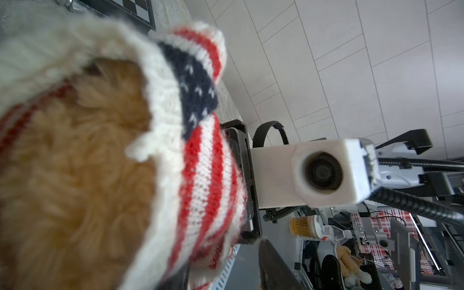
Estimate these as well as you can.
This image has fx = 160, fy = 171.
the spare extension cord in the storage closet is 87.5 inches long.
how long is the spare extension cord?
it's 87.5 inches long.

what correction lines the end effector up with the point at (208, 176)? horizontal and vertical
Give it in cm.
Left by 0.5 cm; up by 5.4 cm.

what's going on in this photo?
a fuzzy tan object in a knit covering with stars and stripes is right up close to the camera, with a white robot arm and a cluttered area behind it.

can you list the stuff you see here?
i see tan fluff, a red, white and blue knit item, white robot arm parts, a black ribbed cable, light panels with seam lines, and some clutter in the background.

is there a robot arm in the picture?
yes, there's a white robot arm on the right side.

